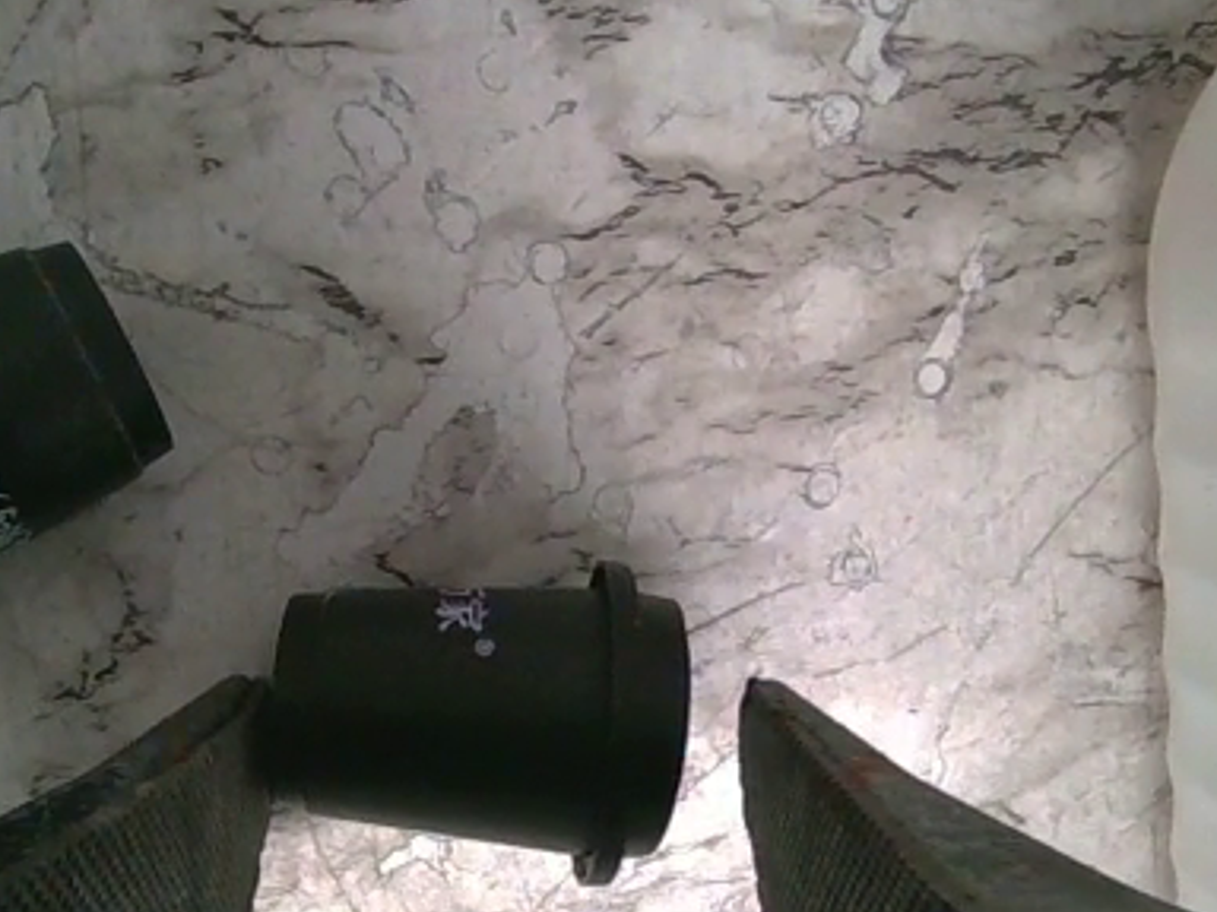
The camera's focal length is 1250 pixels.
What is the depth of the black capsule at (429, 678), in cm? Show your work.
Real span ≈ 4.5 cm
Endpoints: (280, 639), (685, 745)
Apparent span = √((685 - 280)² + (745 - 639)²) = 419 px
Depth = focal length × real span / apparent span = 1250 × 4.5 / 419 = 13.4 cm
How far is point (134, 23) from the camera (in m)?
0.132
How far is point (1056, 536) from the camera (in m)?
0.172
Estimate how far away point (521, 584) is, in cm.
15.6
